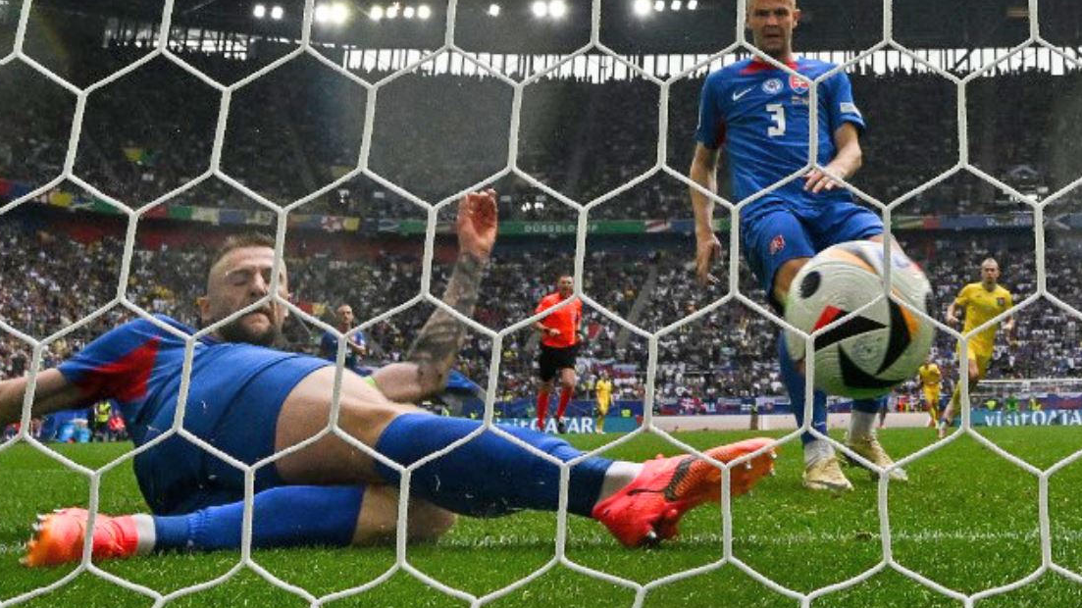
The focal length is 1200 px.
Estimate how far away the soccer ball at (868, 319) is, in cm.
232.8
